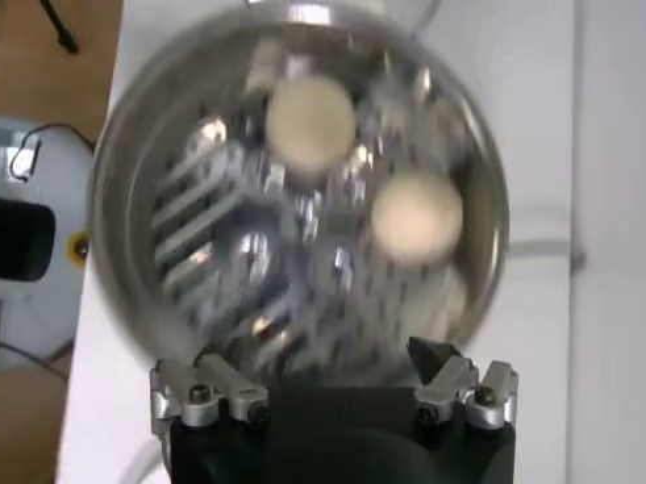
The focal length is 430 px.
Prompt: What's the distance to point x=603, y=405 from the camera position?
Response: roughly 50.9 centimeters

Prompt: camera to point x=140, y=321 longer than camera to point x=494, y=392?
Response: yes

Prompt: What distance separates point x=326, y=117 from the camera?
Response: roughly 34.2 centimeters

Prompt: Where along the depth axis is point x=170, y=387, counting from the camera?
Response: roughly 15.4 centimeters

